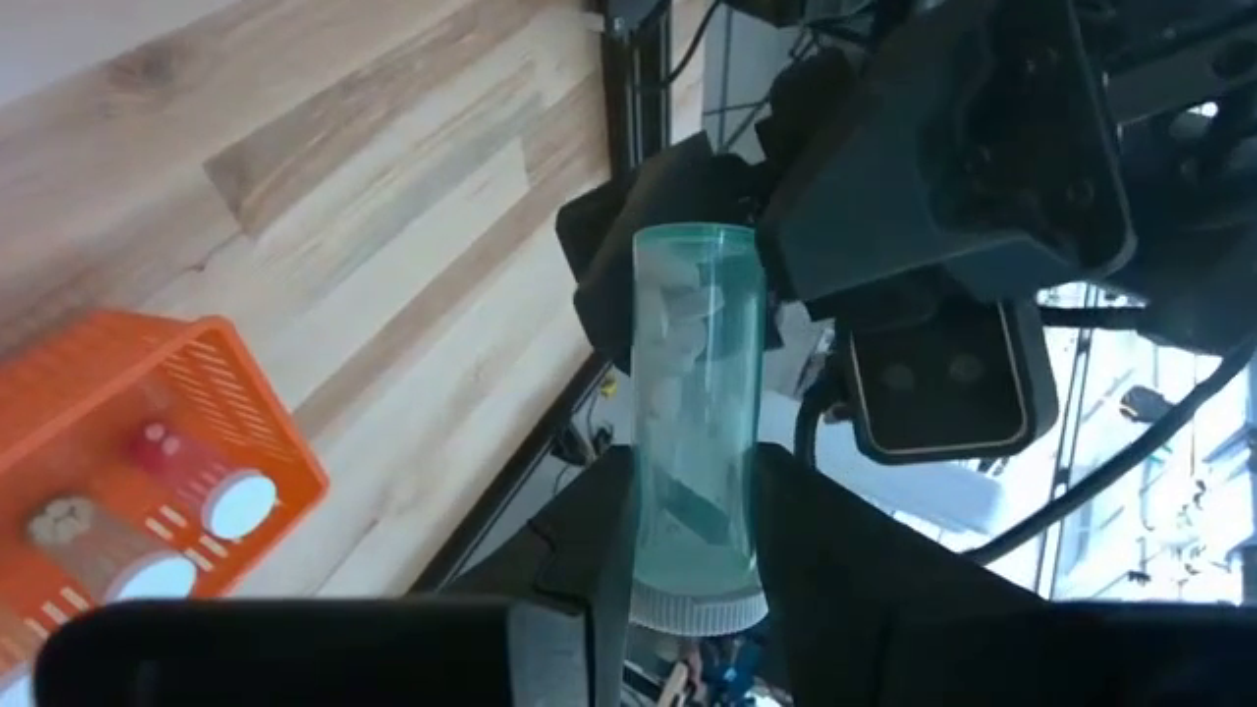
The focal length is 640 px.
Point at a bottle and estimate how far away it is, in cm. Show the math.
Pixel: (700, 295)
Edge pixels: (699, 224), (699, 635)
Size in the image = 635 - 224 = 411 px
Real size: about 6.2 cm
Distance = focal length * real size / size in the image = 640 * 6.2 / 411 = 9.7 cm
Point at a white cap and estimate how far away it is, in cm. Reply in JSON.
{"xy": [238, 509], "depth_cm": 24.3}
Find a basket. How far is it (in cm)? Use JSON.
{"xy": [132, 370], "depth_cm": 19.7}
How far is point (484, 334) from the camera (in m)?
0.464
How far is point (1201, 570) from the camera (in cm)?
281.2
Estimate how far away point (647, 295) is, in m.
0.097
